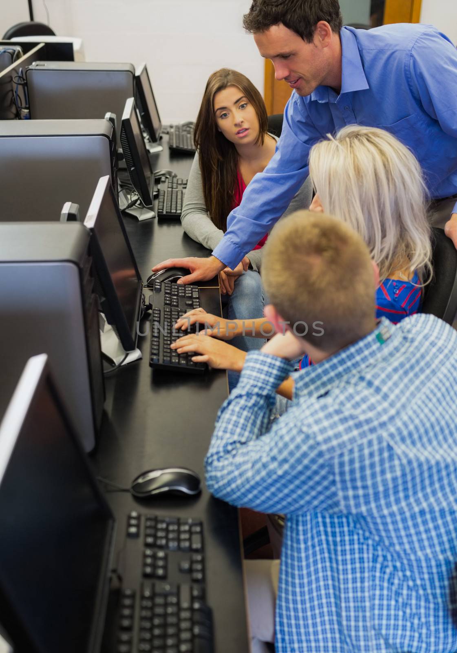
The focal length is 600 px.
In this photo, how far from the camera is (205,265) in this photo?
176 centimetres

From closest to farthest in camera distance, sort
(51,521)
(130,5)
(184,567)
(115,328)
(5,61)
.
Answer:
(51,521), (184,567), (115,328), (5,61), (130,5)

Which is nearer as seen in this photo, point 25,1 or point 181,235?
point 181,235

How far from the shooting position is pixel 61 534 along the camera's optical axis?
718 millimetres

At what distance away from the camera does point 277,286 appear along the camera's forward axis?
0.84m

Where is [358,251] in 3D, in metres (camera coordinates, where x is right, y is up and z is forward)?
(0.18, 0.11, 0.85)

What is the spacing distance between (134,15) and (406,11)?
2.14 metres

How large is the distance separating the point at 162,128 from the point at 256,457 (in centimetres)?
299

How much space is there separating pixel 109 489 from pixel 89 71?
6.23ft

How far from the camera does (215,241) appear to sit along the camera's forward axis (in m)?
1.95

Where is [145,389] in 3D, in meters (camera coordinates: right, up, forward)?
(-0.18, -0.13, 1.27)

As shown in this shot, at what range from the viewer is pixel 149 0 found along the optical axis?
4.61 meters

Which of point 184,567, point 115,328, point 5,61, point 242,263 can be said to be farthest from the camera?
point 5,61

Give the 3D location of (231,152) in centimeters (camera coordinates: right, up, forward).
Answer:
(1, 65, 223)

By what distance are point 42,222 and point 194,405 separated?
46 centimetres

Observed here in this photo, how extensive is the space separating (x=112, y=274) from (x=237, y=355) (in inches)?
12.8

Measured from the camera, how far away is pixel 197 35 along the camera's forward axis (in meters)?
4.76

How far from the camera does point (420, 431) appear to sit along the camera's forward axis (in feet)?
2.66

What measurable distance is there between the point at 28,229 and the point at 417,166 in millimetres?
845

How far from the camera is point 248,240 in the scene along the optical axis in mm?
1835

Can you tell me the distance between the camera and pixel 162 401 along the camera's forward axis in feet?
4.03

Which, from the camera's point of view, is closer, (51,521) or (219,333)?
(51,521)

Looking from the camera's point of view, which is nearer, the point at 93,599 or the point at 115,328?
the point at 93,599
